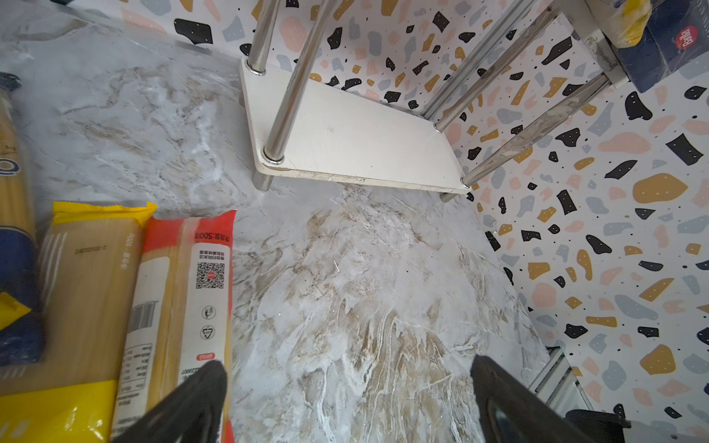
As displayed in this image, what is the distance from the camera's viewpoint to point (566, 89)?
1.896 feet

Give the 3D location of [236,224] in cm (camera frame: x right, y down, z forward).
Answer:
(-15.1, -1.0, 33.0)

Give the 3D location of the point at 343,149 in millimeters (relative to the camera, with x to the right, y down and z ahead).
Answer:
(-10, -127, 409)

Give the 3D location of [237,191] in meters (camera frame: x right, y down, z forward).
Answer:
(-0.159, -0.054, 0.351)

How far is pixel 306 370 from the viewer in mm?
298

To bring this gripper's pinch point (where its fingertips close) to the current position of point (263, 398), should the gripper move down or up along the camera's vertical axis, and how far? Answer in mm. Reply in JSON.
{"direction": "down", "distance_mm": 113}

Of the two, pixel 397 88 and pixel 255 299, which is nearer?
pixel 255 299

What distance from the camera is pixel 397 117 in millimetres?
555

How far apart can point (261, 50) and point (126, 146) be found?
21.3 centimetres

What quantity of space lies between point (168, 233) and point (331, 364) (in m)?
0.229

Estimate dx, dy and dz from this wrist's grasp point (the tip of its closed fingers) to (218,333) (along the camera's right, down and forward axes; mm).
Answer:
(-112, 30, 120)

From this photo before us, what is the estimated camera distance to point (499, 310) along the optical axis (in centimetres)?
55.3

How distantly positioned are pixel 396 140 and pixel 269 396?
45.5 centimetres

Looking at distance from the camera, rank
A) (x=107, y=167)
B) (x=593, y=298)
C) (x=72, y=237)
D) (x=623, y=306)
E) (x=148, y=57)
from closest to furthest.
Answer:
(x=72, y=237), (x=107, y=167), (x=148, y=57), (x=623, y=306), (x=593, y=298)

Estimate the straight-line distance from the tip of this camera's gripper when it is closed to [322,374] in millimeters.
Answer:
241

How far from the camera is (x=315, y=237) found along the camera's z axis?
0.386 metres

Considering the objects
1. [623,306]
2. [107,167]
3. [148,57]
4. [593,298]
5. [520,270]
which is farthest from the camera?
[520,270]

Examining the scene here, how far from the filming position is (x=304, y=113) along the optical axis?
39.6cm

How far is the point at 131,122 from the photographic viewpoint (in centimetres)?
31.8

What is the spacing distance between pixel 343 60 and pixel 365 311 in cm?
53.5

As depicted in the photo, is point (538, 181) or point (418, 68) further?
point (418, 68)

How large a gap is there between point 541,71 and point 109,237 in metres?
0.871

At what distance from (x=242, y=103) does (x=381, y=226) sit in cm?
31.5

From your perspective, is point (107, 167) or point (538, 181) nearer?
point (107, 167)

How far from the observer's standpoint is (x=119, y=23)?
1.230 feet

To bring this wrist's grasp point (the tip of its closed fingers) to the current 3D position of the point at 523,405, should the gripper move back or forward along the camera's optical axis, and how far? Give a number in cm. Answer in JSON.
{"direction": "back", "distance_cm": 2.6}

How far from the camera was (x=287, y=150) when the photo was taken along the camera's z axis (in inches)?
13.52
